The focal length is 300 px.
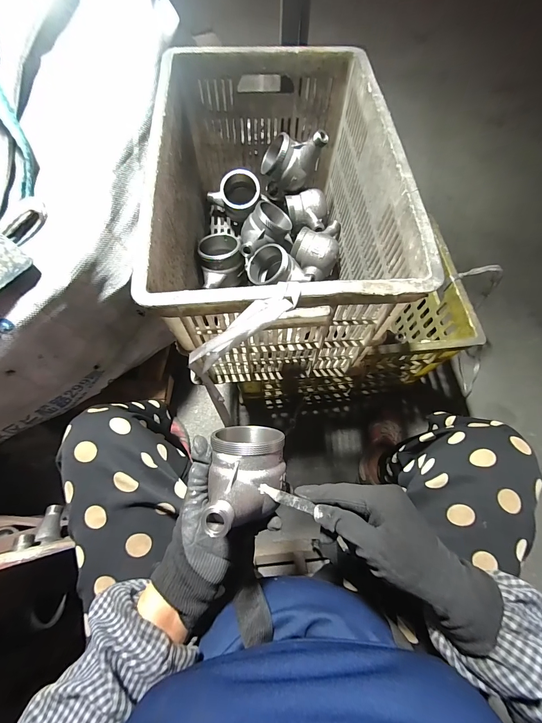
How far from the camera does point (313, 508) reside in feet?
0.971

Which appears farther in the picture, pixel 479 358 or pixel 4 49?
pixel 479 358

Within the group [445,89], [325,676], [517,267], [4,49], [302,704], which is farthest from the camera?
[445,89]

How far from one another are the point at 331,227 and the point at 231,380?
14.06 inches

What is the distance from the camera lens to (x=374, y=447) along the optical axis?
750 millimetres

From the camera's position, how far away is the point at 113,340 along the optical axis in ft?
1.870

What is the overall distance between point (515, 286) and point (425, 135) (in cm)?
77.1

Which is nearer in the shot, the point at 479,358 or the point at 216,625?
the point at 216,625

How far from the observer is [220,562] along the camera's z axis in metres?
0.290

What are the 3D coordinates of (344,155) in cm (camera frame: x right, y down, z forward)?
(13.7, -38.4, 56.1)

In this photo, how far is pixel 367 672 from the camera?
0.216 meters

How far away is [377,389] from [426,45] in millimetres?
2003

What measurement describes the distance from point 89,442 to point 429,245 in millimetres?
454

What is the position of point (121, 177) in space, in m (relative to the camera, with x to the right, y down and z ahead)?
(-0.223, -0.274, 0.446)

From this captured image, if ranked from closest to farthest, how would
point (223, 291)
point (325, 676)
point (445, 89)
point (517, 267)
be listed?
1. point (325, 676)
2. point (223, 291)
3. point (517, 267)
4. point (445, 89)

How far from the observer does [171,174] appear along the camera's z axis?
1.359ft

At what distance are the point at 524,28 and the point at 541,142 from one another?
732mm

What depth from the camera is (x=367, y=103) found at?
0.448 m

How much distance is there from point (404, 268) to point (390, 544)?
0.973 feet

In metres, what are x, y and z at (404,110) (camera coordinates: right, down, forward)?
(0.642, -1.204, 1.437)

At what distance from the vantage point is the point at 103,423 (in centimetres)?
37.6

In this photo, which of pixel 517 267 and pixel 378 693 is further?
pixel 517 267

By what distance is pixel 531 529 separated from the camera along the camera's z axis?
0.353 m
